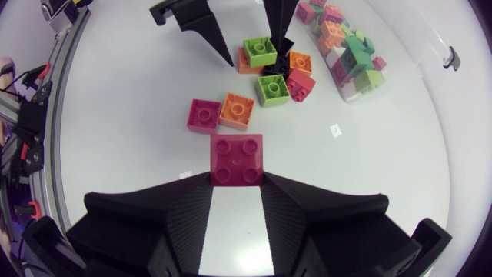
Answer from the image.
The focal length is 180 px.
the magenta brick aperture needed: 1.2 in
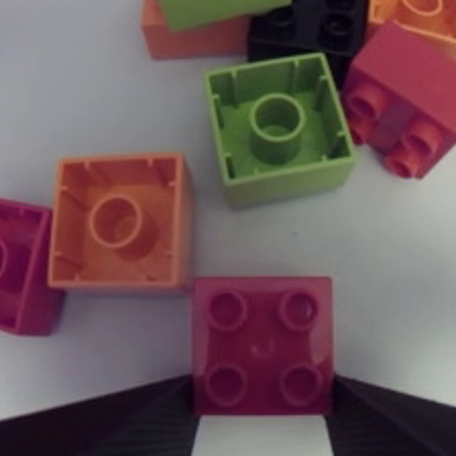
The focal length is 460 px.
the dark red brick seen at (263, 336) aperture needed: 1.2 in
